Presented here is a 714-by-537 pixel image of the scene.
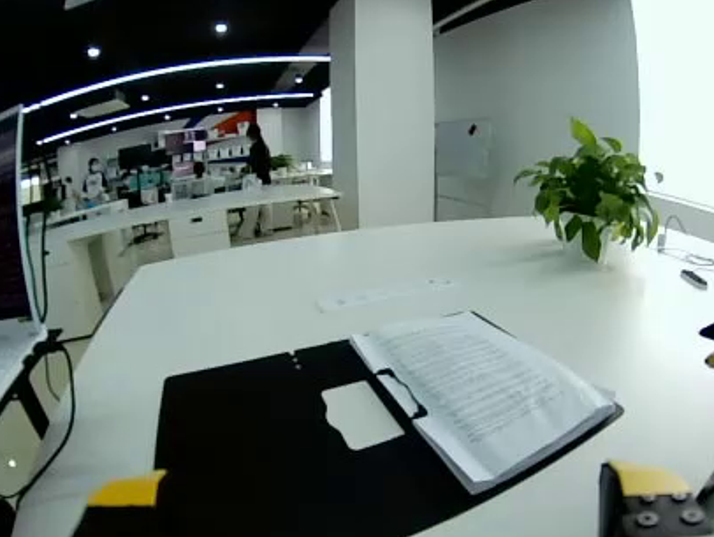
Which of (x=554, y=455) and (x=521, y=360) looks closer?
(x=554, y=455)

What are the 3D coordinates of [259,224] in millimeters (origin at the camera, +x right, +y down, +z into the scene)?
(-1328, -611, 4906)

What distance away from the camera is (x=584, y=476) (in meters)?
0.250

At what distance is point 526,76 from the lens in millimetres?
2702

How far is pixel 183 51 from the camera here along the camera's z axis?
4036 millimetres

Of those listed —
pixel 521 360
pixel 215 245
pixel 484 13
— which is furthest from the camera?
pixel 484 13

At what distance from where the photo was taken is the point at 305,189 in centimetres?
293.9

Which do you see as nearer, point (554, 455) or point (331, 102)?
point (554, 455)

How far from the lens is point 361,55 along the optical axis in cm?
266.7

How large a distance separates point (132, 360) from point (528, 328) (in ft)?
2.068

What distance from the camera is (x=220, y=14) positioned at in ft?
11.081

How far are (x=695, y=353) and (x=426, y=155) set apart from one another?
2.961m

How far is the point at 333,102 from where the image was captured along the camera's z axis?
3.211 metres

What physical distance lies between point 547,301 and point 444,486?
47.4cm

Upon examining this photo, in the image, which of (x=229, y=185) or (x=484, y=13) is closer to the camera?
(x=484, y=13)

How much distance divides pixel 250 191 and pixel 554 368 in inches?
123.43

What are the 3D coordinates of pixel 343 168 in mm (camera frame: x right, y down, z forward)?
(-124, -884, 3183)

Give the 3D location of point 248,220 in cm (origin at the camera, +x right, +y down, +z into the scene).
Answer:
(-146.3, -65.7, 484.7)

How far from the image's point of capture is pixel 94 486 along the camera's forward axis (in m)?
0.255

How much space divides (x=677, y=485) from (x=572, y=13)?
3409mm

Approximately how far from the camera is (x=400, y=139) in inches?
118.12

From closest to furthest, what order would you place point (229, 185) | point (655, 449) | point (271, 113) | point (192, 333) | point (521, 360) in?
point (655, 449) → point (521, 360) → point (192, 333) → point (229, 185) → point (271, 113)

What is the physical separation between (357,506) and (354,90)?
2991 mm
